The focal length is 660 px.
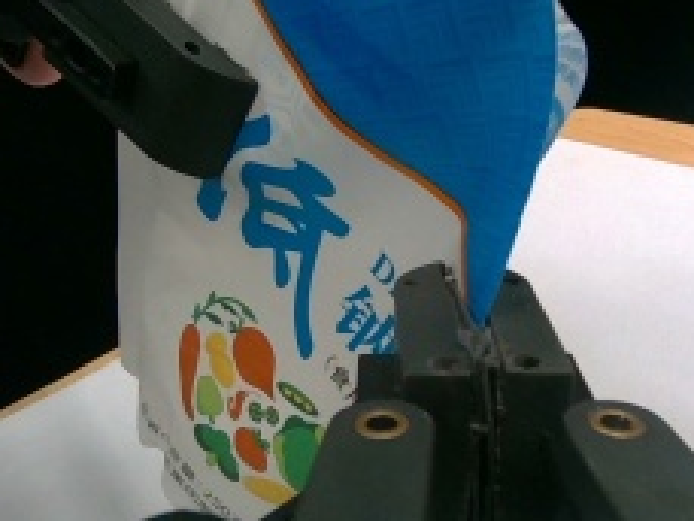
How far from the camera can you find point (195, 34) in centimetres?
14.1

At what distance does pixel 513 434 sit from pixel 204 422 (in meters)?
0.123

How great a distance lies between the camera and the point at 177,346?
0.595ft

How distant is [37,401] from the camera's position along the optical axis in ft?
1.229

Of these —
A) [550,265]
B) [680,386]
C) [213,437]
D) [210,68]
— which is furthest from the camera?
[550,265]

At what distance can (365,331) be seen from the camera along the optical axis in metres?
0.141

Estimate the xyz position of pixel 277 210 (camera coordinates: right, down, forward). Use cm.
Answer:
(-1.5, -1.1, 14.6)

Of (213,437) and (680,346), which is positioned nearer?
(213,437)

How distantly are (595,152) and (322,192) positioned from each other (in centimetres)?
36.9

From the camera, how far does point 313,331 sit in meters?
0.150

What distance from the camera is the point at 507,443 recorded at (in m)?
0.077

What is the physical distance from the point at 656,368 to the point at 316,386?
0.597ft

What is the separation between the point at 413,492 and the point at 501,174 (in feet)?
0.157

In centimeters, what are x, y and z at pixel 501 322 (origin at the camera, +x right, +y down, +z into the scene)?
(2.1, 0.9, 8.9)

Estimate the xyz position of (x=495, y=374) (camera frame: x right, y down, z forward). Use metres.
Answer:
(0.019, 0.014, 0.081)

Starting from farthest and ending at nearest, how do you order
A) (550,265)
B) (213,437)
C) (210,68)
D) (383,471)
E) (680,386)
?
(550,265) > (680,386) > (213,437) > (210,68) > (383,471)

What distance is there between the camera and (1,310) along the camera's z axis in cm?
90.2

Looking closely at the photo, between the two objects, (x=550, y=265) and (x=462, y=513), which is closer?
(x=462, y=513)

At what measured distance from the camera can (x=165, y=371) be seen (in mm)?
188

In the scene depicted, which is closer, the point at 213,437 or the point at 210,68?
the point at 210,68

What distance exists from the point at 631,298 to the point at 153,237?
0.234 metres

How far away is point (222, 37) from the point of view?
14.1 centimetres
